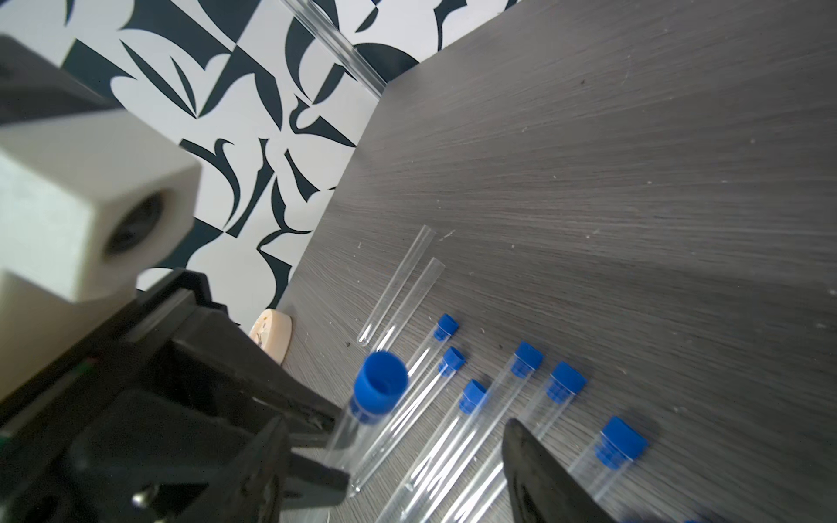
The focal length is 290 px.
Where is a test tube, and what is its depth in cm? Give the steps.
Position in the image: (423, 240)
Edges: (359, 344), (430, 227)
Size in the image = √((430 - 359)² + (344 - 227)²) = 137 px
Real size ≈ 15.9 cm
Distance from the camera = focal length · real size / size in the image = 290 · 15.9 / 137 = 33.7 cm
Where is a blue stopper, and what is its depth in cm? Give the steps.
Position in the image: (530, 356)
Edges: (517, 376), (533, 347)
Size in the image = √((533 - 517)² + (376 - 347)²) = 33 px
Real size ≈ 2.1 cm
Distance from the camera = focal length · real size / size in the image = 290 · 2.1 / 33 = 18.5 cm
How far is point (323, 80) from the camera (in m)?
0.685
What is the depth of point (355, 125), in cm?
73.8
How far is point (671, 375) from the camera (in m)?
0.145
